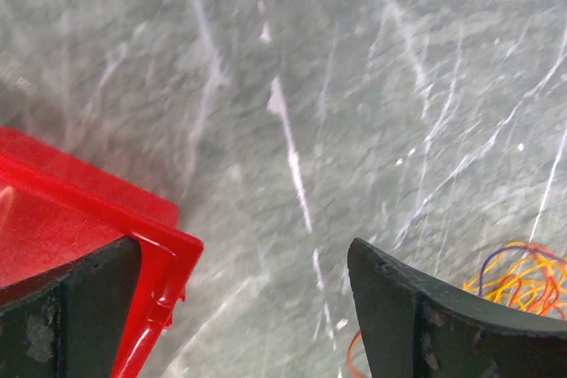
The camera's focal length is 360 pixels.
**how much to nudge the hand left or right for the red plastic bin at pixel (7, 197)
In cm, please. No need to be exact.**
Something like 13 cm left.

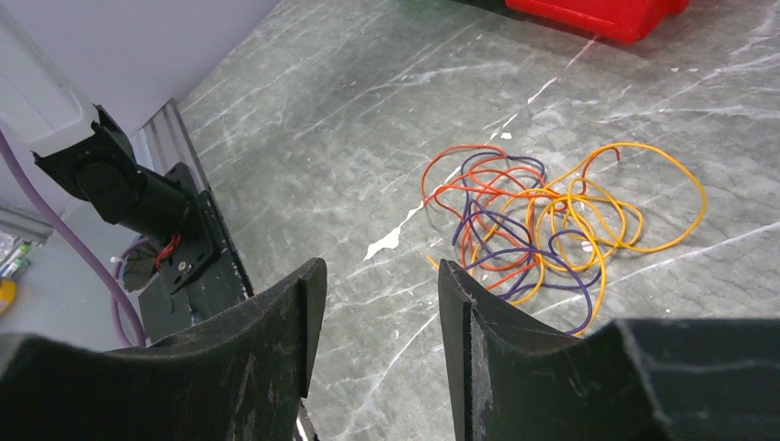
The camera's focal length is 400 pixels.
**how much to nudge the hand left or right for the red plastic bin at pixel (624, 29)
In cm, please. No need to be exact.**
Something like 16 cm right.

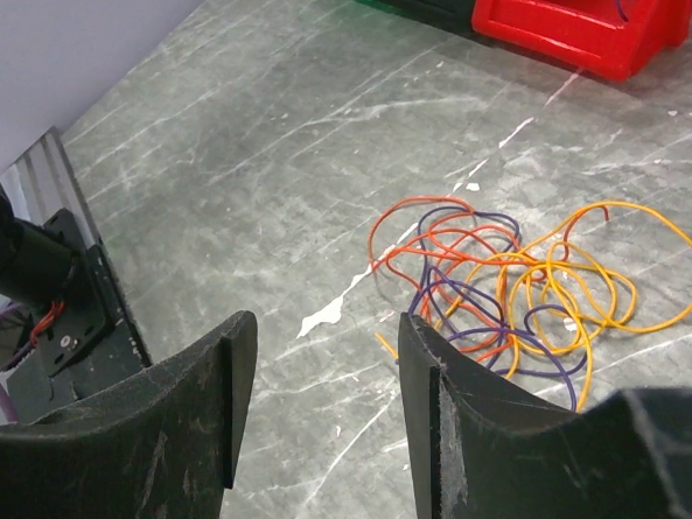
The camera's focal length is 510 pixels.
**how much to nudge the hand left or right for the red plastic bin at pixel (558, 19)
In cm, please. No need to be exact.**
Something like 14 cm right.

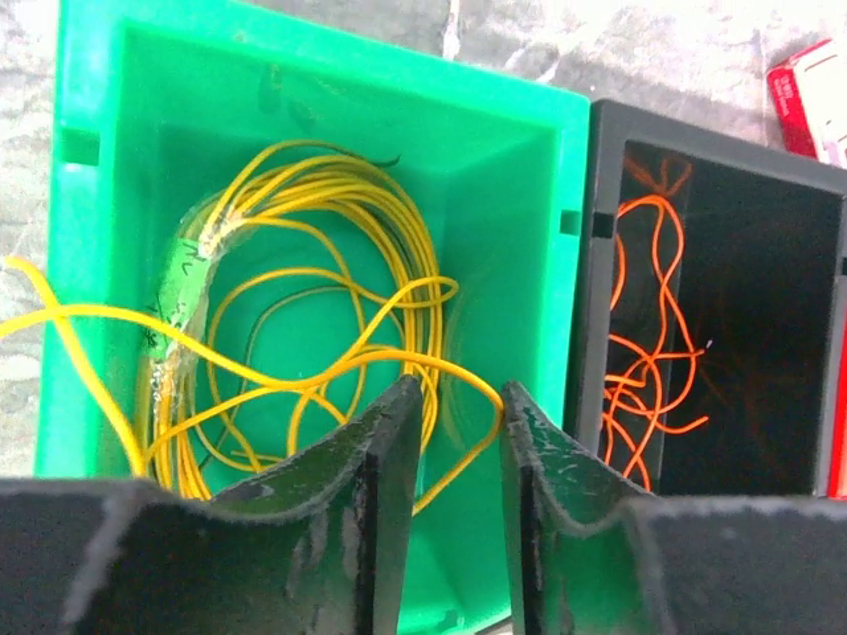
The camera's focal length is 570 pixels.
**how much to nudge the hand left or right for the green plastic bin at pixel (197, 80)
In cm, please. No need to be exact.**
Something like 6 cm left.

